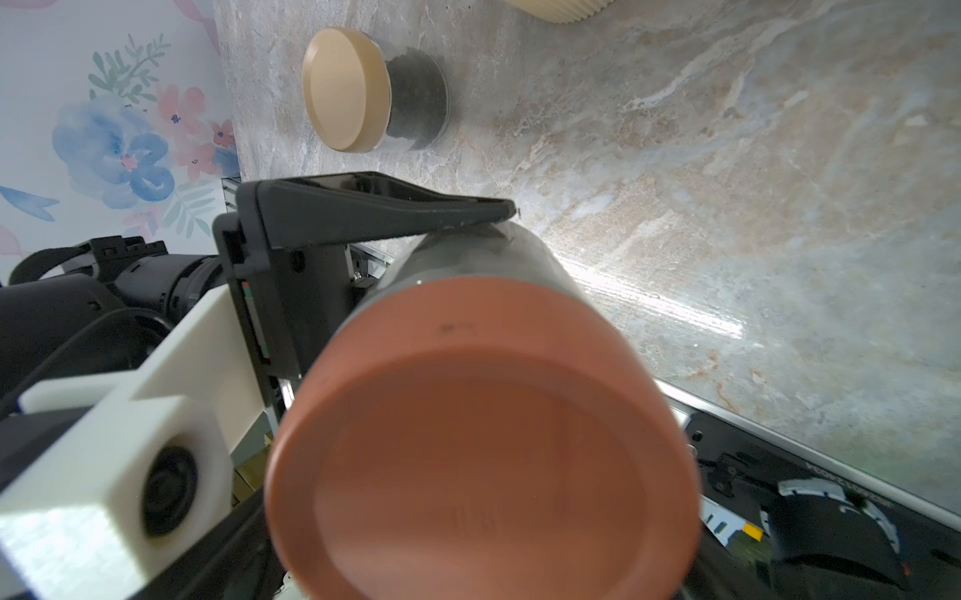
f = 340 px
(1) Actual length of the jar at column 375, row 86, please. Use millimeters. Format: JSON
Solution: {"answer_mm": 127}
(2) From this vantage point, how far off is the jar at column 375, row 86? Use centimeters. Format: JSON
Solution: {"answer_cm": 25.5}
